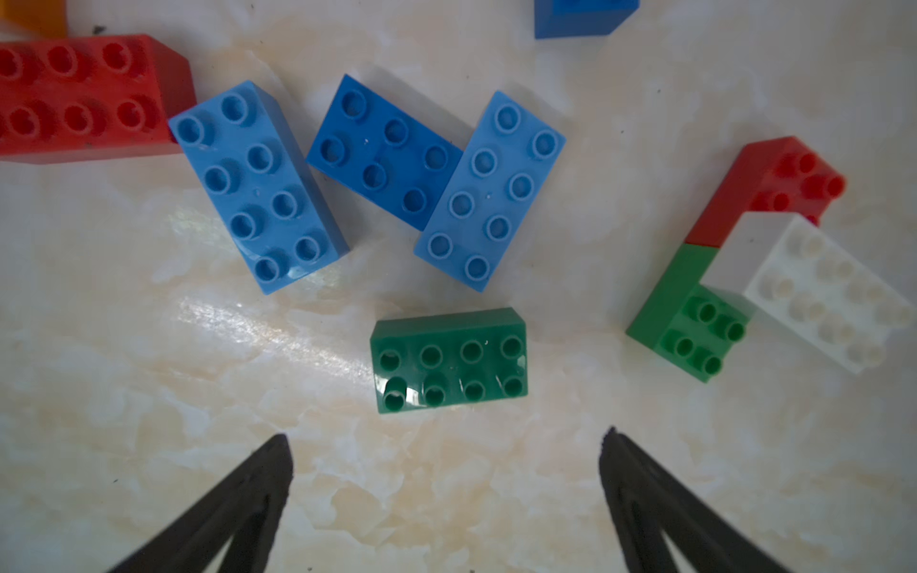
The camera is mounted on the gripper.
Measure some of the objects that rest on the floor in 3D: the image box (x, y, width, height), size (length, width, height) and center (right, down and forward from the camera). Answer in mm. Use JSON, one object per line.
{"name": "green toy brick", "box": [370, 308, 157, 106], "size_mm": [62, 32, 26], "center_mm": [-4, 27, 141]}

